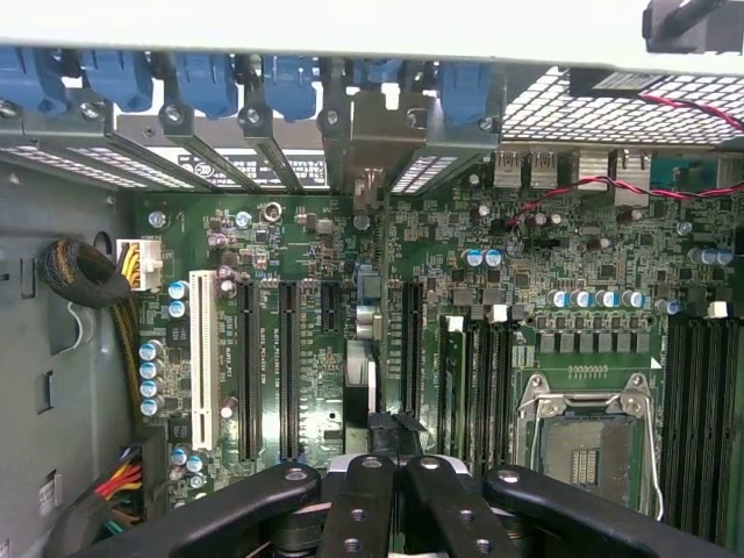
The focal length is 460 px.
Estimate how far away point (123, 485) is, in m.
0.195
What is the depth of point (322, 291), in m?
0.229
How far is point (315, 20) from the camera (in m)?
0.077
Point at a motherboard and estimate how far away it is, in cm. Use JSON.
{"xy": [515, 334], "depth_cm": 23.7}
